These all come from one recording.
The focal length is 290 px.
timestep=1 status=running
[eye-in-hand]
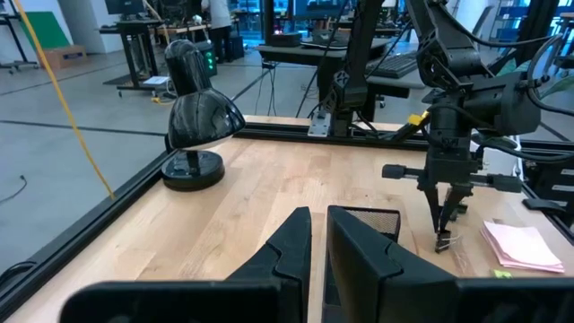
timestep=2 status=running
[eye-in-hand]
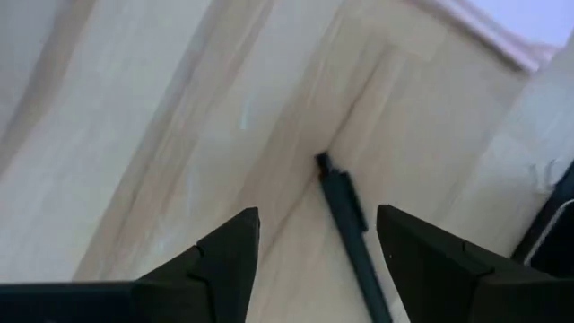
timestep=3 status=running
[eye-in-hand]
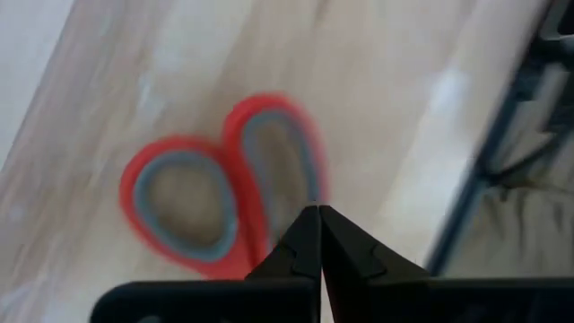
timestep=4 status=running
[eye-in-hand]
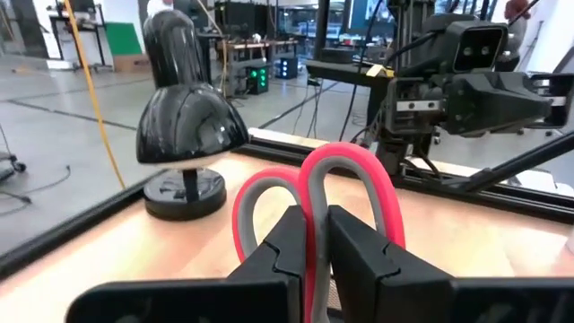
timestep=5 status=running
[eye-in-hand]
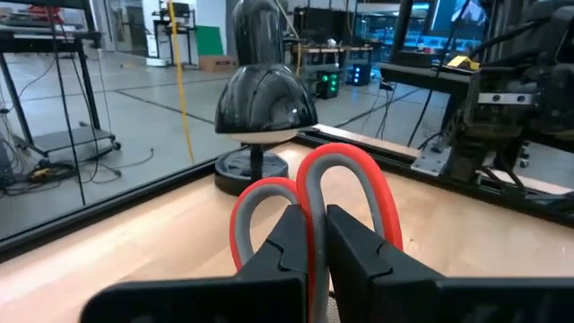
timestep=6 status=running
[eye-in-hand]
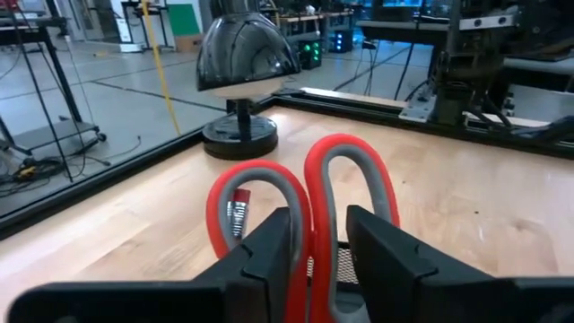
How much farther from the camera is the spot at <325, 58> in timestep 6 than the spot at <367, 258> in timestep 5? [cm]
510.3 cm
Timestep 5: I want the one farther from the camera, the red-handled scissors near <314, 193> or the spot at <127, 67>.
The spot at <127, 67>
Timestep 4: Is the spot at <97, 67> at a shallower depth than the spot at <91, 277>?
No
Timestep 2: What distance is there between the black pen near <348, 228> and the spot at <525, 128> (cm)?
About 9.7 cm
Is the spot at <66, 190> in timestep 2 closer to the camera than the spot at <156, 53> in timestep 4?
Yes
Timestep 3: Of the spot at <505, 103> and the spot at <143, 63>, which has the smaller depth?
The spot at <143, 63>
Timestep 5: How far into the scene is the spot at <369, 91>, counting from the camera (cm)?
About 518.8 cm
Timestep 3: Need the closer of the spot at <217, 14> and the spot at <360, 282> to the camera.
The spot at <360, 282>
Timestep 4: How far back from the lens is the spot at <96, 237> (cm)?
About 37.8 cm
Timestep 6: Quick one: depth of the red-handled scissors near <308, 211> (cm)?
About 10.9 cm
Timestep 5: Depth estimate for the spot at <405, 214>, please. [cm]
About 43.2 cm
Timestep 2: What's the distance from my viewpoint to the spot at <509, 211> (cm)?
About 14.3 cm
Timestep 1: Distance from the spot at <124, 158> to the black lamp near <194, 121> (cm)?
About 252.5 cm
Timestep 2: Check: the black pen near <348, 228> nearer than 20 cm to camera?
Yes
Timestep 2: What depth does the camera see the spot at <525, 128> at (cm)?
About 13.7 cm
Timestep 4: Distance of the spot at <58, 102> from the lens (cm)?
About 395.8 cm
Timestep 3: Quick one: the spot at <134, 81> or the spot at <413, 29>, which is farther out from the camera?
The spot at <413, 29>
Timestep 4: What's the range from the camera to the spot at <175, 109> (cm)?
About 30.5 cm
